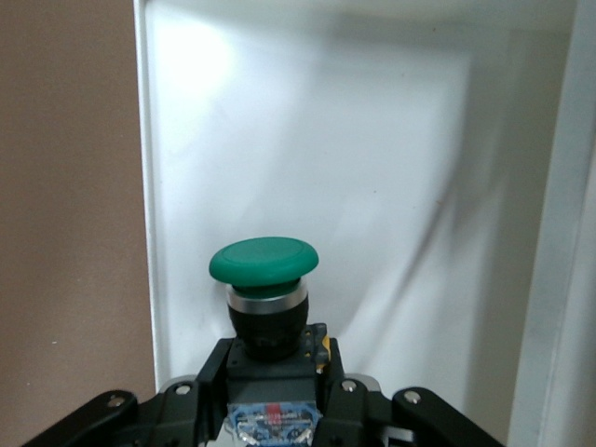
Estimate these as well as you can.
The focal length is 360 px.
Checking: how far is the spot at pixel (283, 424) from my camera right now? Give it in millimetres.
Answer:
It's about 126 millimetres away.
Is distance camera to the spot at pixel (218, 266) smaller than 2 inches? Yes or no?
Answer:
No
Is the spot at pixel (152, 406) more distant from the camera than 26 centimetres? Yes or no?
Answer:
No
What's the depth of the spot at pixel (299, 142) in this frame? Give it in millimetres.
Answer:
Around 213 millimetres.
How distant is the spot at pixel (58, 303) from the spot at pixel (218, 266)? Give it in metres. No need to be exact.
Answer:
Around 0.18 metres.
